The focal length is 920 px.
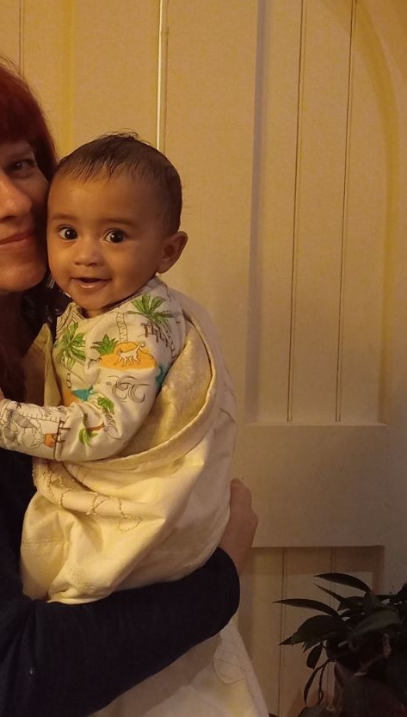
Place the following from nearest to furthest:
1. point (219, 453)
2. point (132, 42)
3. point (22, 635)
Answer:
1. point (22, 635)
2. point (219, 453)
3. point (132, 42)

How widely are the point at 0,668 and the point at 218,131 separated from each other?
113 centimetres

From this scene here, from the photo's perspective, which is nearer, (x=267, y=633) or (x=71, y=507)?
(x=71, y=507)

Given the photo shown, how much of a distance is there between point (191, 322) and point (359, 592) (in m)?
1.08

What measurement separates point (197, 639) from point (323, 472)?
0.89m

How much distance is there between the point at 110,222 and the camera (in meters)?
1.04

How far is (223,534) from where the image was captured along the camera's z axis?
111 cm

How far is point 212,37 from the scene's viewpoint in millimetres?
1677

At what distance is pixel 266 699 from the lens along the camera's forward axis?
1949 millimetres

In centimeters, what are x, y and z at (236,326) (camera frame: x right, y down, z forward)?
(6, -6, 178)

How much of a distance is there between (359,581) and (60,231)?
940 mm

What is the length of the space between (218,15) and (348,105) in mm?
306

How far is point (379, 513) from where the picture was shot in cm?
189

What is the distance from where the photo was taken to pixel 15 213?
1006mm

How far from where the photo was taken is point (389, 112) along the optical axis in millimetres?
1771

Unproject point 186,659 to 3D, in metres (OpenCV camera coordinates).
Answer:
(-0.02, 0.35, 1.11)

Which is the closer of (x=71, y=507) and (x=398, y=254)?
(x=71, y=507)

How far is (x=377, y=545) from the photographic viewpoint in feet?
6.27

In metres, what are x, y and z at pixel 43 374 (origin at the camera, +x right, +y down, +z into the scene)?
(-0.20, 0.02, 1.13)

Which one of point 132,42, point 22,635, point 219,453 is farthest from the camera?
point 132,42

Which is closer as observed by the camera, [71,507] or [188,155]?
[71,507]

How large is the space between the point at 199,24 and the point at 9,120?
2.54 ft

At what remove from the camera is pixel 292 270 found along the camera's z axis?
5.90 ft
